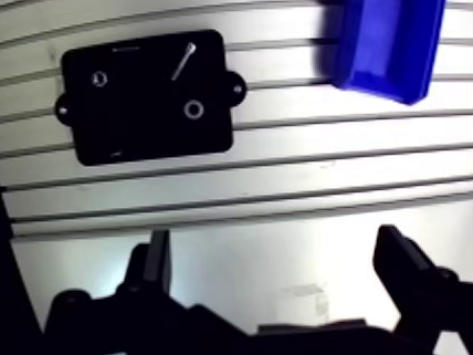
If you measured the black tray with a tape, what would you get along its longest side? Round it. 24 centimeters
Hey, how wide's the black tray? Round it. 15 centimeters
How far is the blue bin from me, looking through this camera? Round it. 48 centimeters
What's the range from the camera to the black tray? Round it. 52 centimeters
